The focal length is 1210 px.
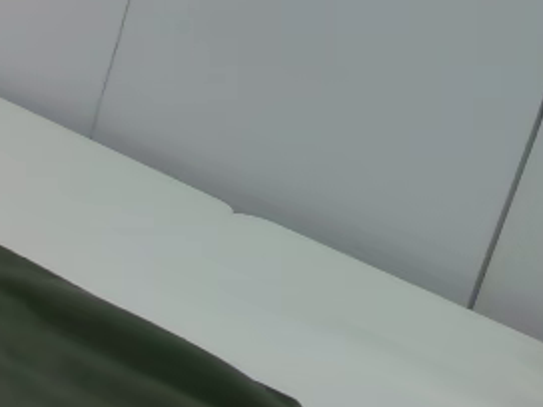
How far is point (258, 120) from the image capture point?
3.412 ft

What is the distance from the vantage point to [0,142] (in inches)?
38.35

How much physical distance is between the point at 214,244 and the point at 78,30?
31.6cm

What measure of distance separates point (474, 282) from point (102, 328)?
0.412 meters

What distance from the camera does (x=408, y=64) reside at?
38.44 inches

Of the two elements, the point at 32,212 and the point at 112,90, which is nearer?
the point at 32,212

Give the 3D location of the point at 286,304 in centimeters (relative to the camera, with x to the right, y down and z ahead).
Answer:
(1.0, 6.7, 81.0)

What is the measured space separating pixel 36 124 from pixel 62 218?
0.263 m

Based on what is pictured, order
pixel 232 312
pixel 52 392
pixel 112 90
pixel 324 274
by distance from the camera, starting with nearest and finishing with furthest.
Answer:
pixel 52 392
pixel 232 312
pixel 324 274
pixel 112 90

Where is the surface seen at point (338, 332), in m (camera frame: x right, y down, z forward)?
(0.043, 0.083, 0.788)

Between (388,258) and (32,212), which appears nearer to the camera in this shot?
(32,212)

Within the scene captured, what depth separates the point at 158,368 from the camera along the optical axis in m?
0.613

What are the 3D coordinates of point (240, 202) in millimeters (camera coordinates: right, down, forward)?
(-27, -1, 1051)

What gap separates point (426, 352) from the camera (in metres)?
0.806

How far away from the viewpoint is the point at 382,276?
37.66 inches

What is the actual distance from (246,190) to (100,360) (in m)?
0.456

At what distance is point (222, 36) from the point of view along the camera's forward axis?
3.435 ft

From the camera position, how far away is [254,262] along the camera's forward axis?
2.891 ft

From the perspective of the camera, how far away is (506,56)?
942mm

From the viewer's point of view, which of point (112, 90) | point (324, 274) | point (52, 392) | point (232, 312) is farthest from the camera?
point (112, 90)

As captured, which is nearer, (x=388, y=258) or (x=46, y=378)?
(x=46, y=378)

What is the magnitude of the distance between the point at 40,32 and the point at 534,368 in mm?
554

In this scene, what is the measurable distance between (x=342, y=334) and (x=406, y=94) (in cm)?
26.7
